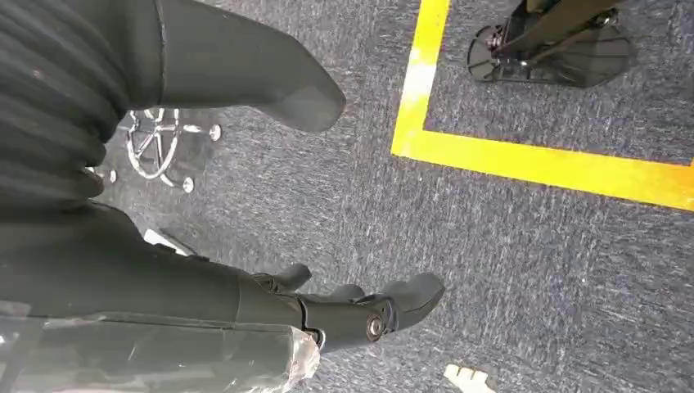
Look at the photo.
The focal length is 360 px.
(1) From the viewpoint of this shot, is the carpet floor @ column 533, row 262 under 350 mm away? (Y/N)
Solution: N
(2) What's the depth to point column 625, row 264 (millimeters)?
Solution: 513 mm
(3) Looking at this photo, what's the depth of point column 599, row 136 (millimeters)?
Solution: 526 mm
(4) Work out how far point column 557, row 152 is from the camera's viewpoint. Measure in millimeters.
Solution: 555 mm
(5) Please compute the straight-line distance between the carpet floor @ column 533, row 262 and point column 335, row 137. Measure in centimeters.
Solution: 45.5 cm
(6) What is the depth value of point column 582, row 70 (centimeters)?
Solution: 52.7 cm
